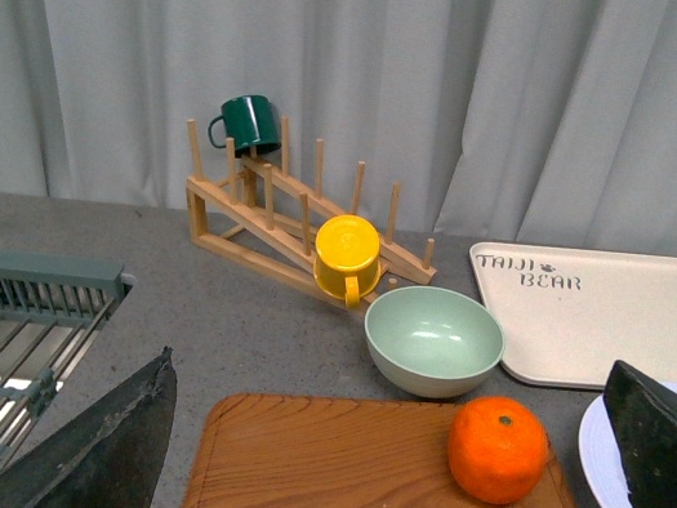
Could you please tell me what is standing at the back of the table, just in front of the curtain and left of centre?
A wooden rack with pegs
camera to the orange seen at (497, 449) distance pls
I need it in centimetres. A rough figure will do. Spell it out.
thirty-six centimetres
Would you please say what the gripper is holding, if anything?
It isn't holding anything.
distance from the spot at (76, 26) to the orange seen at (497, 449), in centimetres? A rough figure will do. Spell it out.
sixty-nine centimetres
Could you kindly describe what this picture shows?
A grey tabletop in front of a pale curtain holds a wooden peg rack with a green mug and a yellow mug, a pale green bowl, a cream tray with dark edges, a wooden board with an orange fruit on it, a white plate and part of a grey-green rack, with dark gripper fingers at the lower edges.
